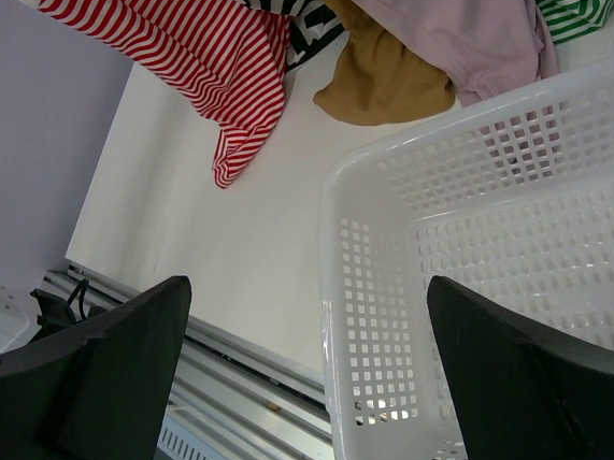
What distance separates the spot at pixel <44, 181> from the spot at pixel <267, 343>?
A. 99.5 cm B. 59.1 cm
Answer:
B
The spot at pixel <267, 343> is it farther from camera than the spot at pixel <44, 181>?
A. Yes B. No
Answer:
B
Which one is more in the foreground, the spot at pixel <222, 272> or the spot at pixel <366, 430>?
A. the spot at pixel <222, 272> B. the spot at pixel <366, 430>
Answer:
B
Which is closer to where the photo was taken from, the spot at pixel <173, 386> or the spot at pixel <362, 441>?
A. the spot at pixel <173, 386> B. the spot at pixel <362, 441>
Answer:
B
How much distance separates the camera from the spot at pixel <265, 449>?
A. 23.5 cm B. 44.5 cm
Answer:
B
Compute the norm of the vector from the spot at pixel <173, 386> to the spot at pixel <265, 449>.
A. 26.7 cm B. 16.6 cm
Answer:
B
